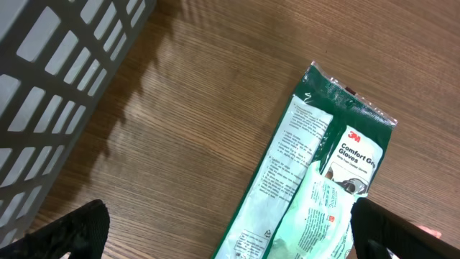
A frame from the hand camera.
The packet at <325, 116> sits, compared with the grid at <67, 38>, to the right in the photo.
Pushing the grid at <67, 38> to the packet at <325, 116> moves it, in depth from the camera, farther
